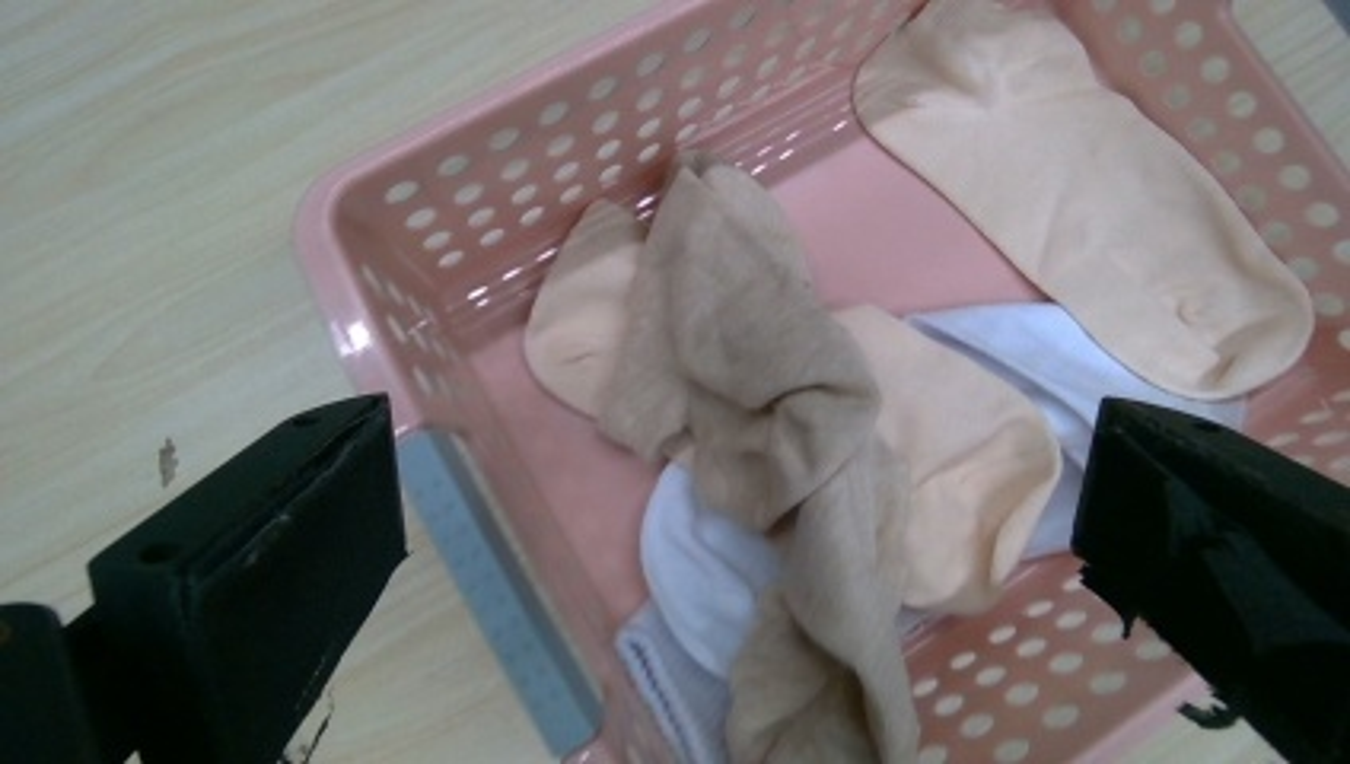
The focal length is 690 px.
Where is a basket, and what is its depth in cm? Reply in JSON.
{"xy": [479, 240], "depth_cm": 22.4}
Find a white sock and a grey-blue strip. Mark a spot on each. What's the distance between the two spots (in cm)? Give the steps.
White sock: at (702, 565), depth ≈ 22.6 cm
Grey-blue strip: at (485, 600), depth ≈ 15.2 cm
Difference across the image ≈ 5.2 cm
Depth difference = 22.6 - 15.2 = 7.4 cm
Total distance = sqrt(difference across the image^2 + depth difference^2) = sqrt(5.2^2 + 7.4^2) = 9.0 cm
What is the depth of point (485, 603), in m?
0.152
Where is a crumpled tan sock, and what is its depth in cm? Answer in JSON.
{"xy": [749, 367], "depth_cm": 20.0}
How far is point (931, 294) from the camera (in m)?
0.253
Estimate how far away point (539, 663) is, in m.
0.151
